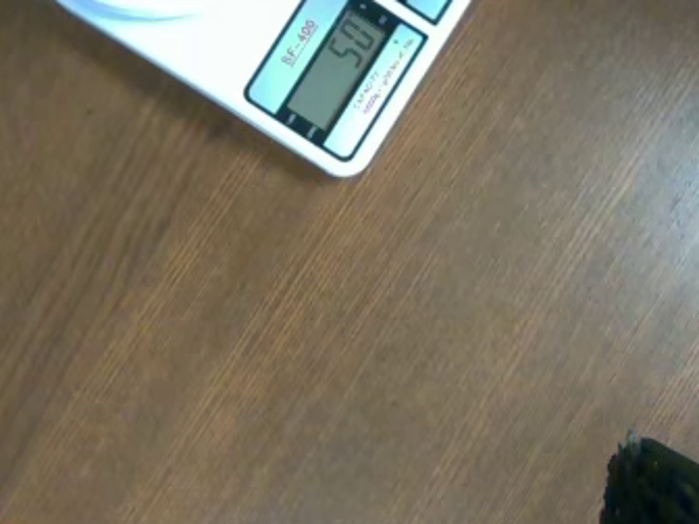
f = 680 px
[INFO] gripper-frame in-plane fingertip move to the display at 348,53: right: 0.8 inches / up: 0.5 inches
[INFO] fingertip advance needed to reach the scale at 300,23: 9.2 inches
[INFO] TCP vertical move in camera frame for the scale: up
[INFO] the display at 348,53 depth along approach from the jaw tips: 9.0 inches
